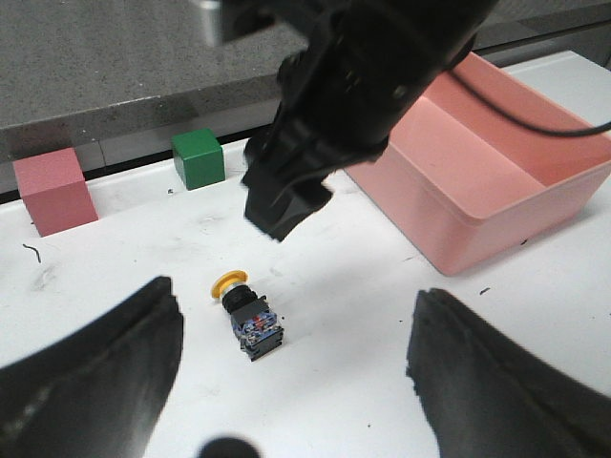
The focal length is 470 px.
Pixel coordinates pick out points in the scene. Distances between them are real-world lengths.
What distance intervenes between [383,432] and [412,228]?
0.697 ft

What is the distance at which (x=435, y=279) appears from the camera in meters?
0.490

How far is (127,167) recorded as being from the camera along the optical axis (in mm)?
582

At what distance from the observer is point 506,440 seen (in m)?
0.074

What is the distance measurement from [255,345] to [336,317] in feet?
0.295

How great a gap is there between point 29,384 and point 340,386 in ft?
1.193

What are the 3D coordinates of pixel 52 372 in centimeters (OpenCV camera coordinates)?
(-3.8, 2.4, 7.0)

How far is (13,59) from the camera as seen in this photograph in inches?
21.39

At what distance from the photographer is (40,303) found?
439 millimetres

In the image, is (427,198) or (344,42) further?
(427,198)

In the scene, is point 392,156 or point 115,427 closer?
point 115,427

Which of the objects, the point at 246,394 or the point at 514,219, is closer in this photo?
the point at 246,394

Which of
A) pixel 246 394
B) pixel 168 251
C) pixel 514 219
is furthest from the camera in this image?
pixel 168 251

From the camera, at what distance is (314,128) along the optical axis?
0.239 metres

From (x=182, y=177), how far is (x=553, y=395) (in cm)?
52.9

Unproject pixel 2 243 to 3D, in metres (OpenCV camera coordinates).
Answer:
(-0.313, 0.037, 0.486)

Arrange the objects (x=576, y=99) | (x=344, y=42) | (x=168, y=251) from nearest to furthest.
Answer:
(x=344, y=42), (x=168, y=251), (x=576, y=99)

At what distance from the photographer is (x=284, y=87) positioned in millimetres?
250

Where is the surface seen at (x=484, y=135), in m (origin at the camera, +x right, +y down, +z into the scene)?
(0.256, -0.103, 0.675)

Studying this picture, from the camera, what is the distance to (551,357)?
0.435 m

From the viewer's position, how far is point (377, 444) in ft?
1.208

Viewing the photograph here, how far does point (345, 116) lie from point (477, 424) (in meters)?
0.176

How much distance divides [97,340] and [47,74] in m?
0.567
